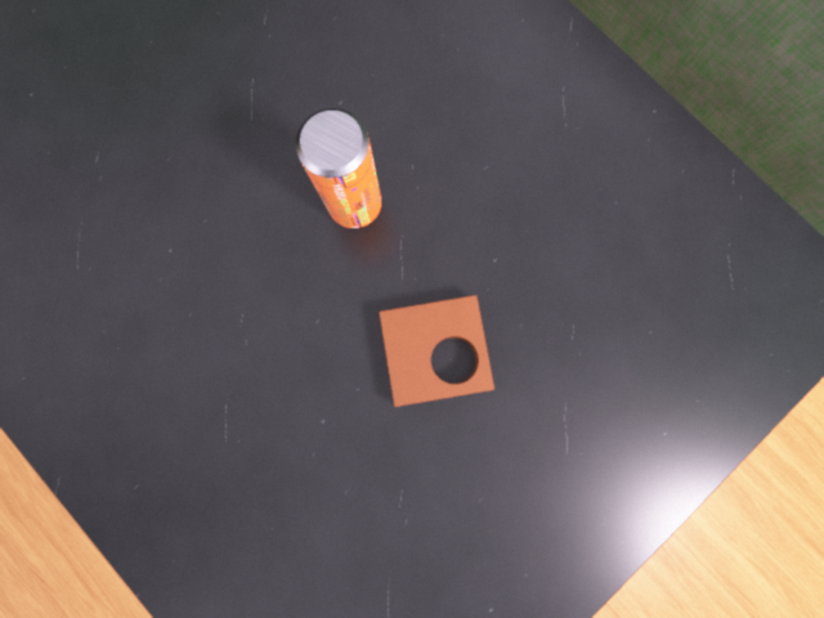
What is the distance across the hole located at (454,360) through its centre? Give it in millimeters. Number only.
44
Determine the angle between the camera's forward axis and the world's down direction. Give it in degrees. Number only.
7
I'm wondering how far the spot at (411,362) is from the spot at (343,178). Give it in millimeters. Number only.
174
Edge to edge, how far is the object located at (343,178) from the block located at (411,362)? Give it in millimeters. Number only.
88
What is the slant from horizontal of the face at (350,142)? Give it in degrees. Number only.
0
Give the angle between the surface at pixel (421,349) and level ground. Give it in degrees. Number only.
0
